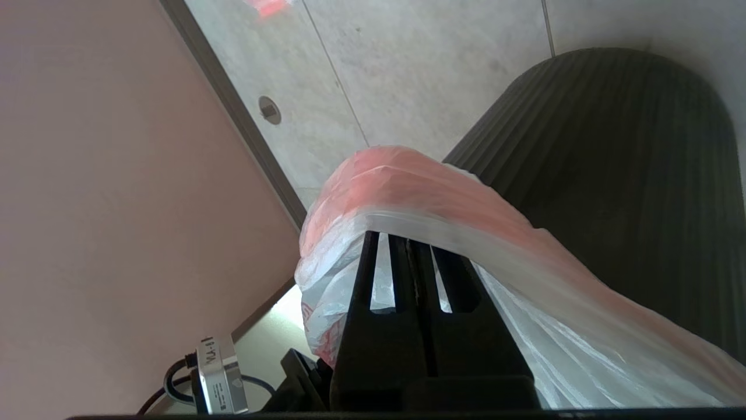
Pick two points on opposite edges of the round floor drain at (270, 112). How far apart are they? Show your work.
Actual size ≈ 5.9 cm
Endpoints: (262, 95), (276, 124)
Size in the image = sqrt((276 - 262)^2 + (124 - 95)^2) = 32 px
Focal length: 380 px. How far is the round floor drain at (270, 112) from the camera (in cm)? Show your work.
Distance from the camera = focal length * actual size / size in the image = 380 * 5.9 / 32 = 70.1 cm
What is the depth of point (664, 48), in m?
0.299
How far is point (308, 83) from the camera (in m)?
0.600
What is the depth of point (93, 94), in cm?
61.7
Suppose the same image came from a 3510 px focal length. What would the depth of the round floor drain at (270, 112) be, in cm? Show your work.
Distance from the camera = focal length * actual size / size in the image = 3510 * 5.9 / 32 = 647.2 cm
